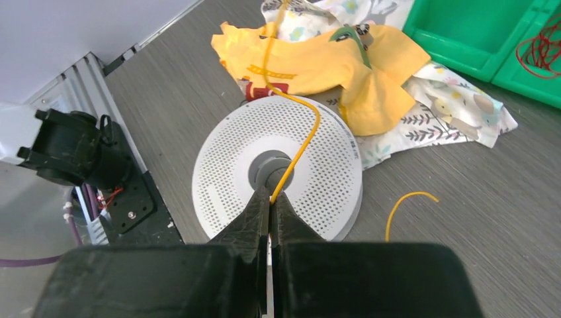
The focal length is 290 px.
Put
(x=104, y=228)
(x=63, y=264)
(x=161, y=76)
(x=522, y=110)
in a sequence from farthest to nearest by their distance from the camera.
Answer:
(x=161, y=76), (x=104, y=228), (x=522, y=110), (x=63, y=264)

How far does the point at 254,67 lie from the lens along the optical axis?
42.9cm

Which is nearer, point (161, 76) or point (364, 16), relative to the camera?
point (364, 16)

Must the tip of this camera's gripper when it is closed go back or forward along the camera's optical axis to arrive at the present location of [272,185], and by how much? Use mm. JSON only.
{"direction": "forward", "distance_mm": 188}

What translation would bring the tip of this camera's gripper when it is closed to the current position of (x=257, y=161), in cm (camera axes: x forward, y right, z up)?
(19.1, -2.0, 1.9)

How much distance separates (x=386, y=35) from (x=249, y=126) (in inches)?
8.49

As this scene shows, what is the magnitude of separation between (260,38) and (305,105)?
0.613ft

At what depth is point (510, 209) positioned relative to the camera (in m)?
0.308

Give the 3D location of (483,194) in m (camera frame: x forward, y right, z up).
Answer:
(0.319, 0.233, -0.036)

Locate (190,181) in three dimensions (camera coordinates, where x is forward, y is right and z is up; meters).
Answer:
(0.429, -0.129, -0.028)

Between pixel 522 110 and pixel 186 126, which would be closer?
pixel 522 110

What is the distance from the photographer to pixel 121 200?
0.436m

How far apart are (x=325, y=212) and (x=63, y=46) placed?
24.29 inches

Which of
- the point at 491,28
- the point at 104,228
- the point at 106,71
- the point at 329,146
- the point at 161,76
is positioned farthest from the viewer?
the point at 106,71

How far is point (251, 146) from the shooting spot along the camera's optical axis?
34.4cm

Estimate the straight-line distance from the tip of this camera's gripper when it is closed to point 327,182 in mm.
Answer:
163

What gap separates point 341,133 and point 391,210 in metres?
0.113

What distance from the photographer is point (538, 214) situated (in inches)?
11.79

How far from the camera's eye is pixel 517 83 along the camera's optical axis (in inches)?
12.40

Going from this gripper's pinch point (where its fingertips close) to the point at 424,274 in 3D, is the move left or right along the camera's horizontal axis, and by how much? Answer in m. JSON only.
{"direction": "right", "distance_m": 0.020}

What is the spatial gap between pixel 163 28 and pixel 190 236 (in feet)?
1.437

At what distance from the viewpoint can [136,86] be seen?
53.2 cm

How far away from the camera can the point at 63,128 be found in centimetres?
34.0

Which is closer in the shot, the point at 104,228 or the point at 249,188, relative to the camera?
the point at 249,188

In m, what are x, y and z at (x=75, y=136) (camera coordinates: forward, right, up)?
(0.349, -0.248, 0.033)

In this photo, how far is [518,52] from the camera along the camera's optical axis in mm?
296

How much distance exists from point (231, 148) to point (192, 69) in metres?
0.233
